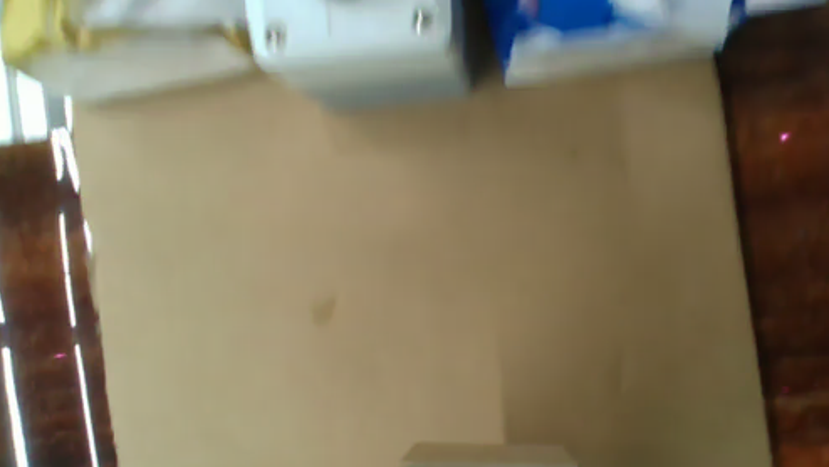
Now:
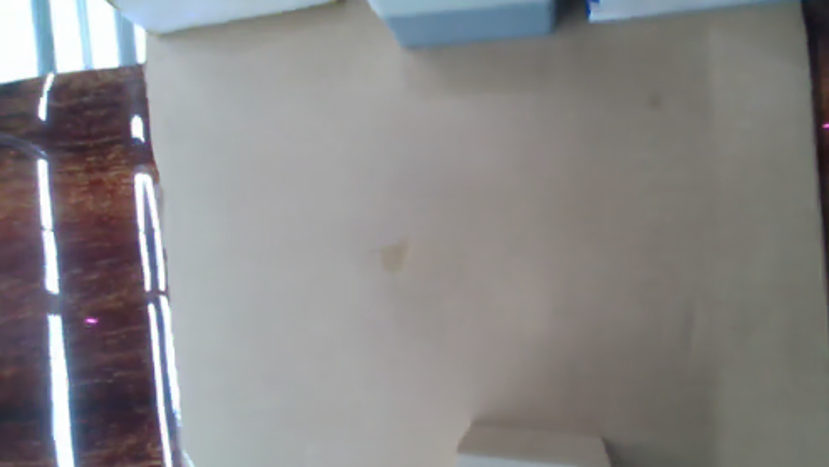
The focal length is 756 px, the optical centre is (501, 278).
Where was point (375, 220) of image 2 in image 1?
[302, 278]
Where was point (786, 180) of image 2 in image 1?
[705, 224]
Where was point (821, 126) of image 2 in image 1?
[738, 174]
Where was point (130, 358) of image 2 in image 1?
[69, 418]
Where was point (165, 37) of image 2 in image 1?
[92, 110]
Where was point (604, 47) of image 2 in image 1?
[521, 101]
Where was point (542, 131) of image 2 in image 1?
[463, 185]
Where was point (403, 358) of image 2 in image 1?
[334, 412]
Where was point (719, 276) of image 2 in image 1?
[642, 321]
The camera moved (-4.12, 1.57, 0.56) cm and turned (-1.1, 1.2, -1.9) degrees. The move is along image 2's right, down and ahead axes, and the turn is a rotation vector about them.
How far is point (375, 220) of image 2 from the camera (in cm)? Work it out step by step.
Match in image 1: (302, 278)
Lens distortion: small
Without the rotation = (302, 278) rotated by (1.1, -1.2, 1.9) degrees = (285, 257)
Disparity in x = 285 - 375 = -90 px
Pixels from centre = 285 - 501 = -216 px
Depth = (focal length × move right - pixels from centre × move ahead) / disparity = (756 × (-4.12) - (-216) × 0.56) / (-90) = (-3114.72 - (-120.96)) / (-90) = -2993.76 / (-90) = 33.3 cm
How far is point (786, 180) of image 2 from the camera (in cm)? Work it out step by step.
Match in image 1: (705, 224)
Lens distortion: small
Without the rotation = (705, 224) rotated by (1.1, -1.2, 1.9) degrees = (690, 216)
Disparity in x = 690 - 786 = -96 px
Pixels from centre = 690 - 501 = 189 px
Depth = (focal length × move right - pixels from centre × move ahead) / disparity = (756 × (-4.12) - 189 × 0.56) / (-96) = (-3114.72 - 105.84) / (-96) = -3220.56 / (-96) = 33.5 cm
